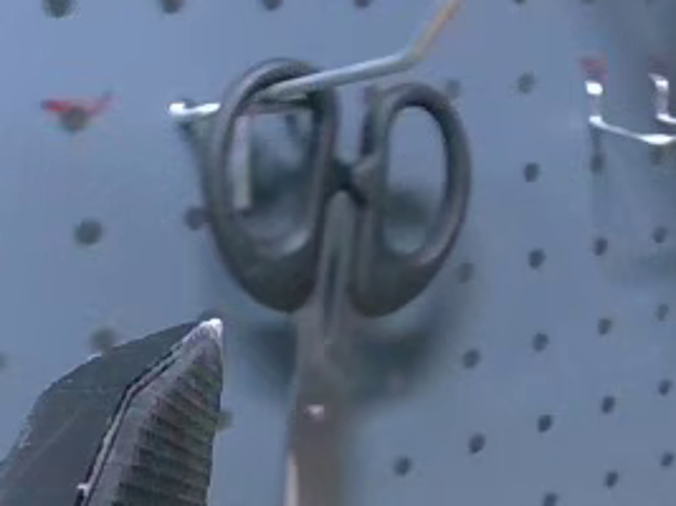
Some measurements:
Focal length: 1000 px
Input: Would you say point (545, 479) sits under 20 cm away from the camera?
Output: No.
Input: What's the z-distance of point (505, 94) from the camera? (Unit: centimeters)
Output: 27.6 cm.
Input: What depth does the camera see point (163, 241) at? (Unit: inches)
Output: 9.2 in.
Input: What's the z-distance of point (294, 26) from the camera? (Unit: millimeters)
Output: 244 mm.
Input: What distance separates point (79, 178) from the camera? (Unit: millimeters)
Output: 225 mm.
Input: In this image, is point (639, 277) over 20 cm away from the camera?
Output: Yes.
